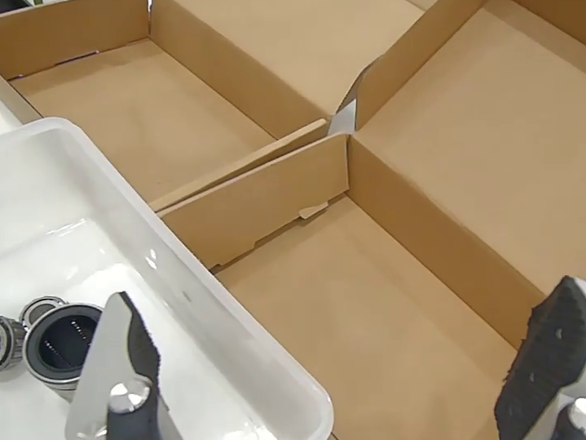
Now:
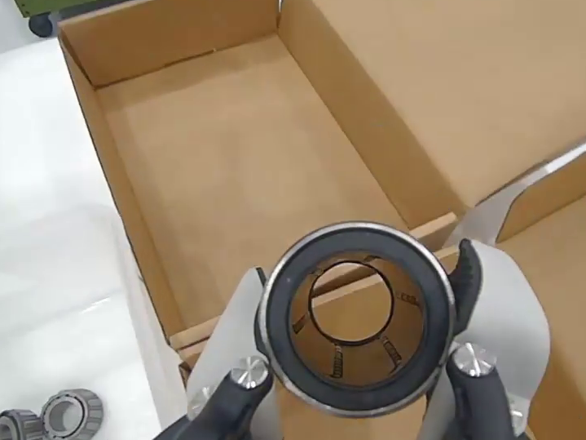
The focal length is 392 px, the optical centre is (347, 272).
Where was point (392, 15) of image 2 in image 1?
[245, 9]
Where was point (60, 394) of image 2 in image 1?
[37, 300]
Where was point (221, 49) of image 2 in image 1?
[103, 51]
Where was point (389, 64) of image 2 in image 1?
[251, 38]
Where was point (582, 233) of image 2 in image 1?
[402, 106]
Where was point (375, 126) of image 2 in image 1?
[251, 82]
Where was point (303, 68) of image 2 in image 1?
[179, 59]
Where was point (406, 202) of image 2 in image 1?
[287, 130]
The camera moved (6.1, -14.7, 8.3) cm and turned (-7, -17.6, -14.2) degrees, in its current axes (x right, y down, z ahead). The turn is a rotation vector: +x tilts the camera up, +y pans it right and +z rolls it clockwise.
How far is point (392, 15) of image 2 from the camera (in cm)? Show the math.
In image 1: (245, 9)
Lens distortion: too large to triangulate
Estimated depth ≈ 32.6 cm
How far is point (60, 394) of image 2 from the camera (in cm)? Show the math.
In image 1: (37, 300)
Lens distortion: too large to triangulate
Estimated depth ≈ 25.5 cm
